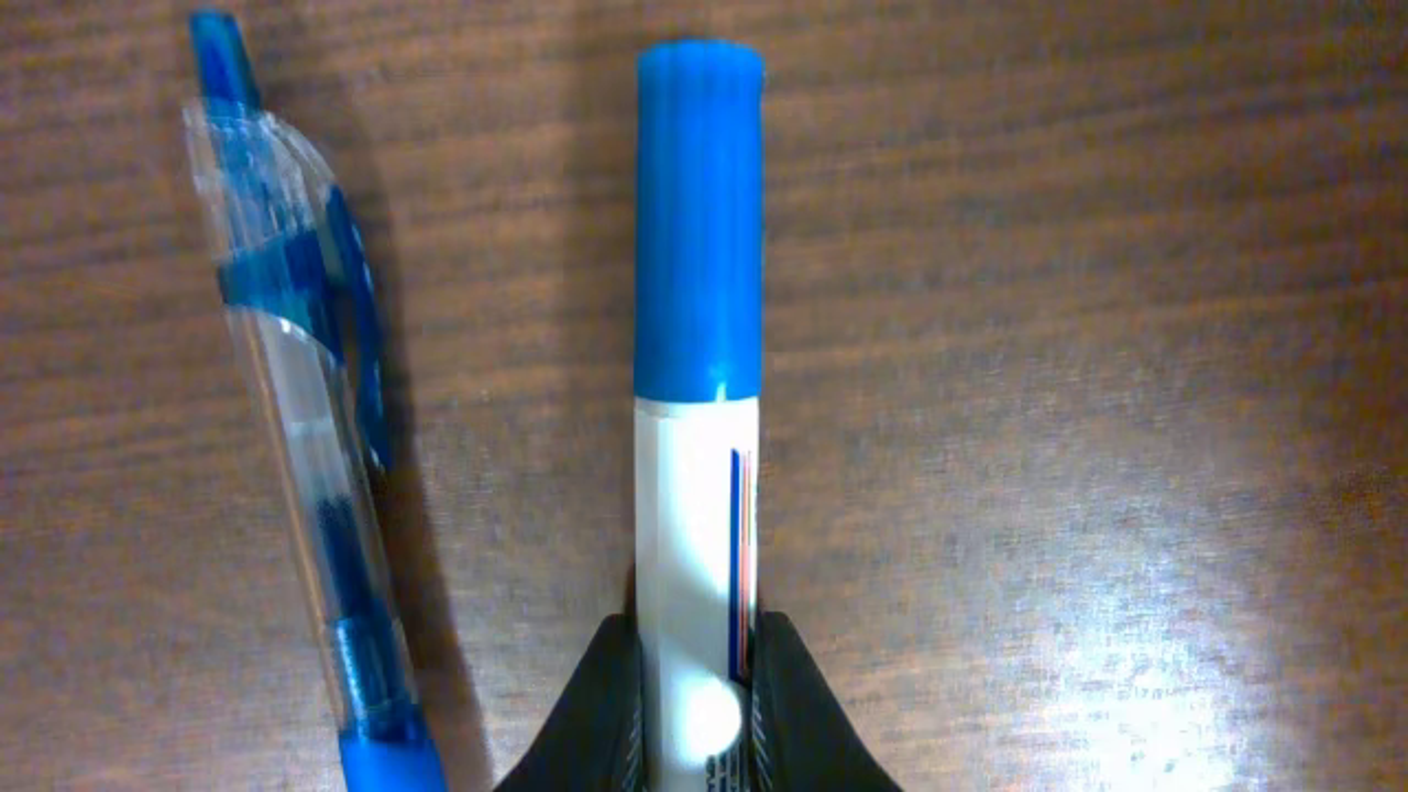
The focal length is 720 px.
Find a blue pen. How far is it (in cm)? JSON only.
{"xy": [287, 243], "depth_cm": 8.5}
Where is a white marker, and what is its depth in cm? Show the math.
Location: (700, 75)
Edges: (636, 416), (757, 417)
Span in the image = sqrt((757 - 636)**2 + (417 - 416)**2) = 121 px
Real span ~ 1.4 cm
Depth = focal length * real span / span in the image = 720 * 1.4 / 121 = 8.3 cm
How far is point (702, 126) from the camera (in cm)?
7.7
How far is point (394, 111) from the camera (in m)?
0.092
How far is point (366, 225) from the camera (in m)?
0.094
